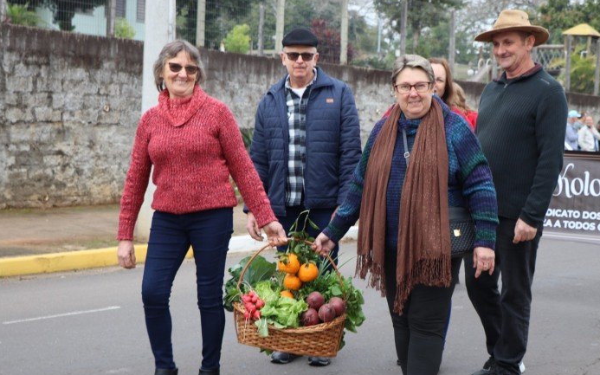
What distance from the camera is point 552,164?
498cm

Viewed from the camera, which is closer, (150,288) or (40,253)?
(150,288)

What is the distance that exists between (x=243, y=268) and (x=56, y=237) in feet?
20.4

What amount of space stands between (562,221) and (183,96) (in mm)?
4938

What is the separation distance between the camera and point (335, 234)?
4.71 m

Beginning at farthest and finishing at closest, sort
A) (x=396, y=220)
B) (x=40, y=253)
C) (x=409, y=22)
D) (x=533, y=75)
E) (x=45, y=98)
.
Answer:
(x=409, y=22), (x=45, y=98), (x=40, y=253), (x=533, y=75), (x=396, y=220)

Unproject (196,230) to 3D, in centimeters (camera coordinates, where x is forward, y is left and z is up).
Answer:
(482, 54, -23)

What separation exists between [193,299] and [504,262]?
348 cm

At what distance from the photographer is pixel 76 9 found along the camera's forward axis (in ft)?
42.3

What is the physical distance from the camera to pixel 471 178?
431 cm

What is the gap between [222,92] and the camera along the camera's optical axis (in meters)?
15.0

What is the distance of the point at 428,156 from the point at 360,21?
586 inches

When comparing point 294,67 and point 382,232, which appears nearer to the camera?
point 382,232

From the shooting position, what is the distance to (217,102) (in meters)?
4.90

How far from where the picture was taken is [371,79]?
17591 mm

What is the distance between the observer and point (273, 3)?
615 inches

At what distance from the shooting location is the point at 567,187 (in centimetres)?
859

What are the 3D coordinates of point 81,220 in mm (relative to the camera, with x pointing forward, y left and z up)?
(12059, 2853, -430)

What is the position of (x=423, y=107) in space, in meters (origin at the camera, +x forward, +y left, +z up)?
(4.33, -0.58, 0.37)

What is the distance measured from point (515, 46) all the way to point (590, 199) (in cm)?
372

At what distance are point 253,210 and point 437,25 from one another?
15810 mm

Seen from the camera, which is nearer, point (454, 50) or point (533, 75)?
point (533, 75)

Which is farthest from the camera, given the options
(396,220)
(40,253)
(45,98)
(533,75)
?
(45,98)
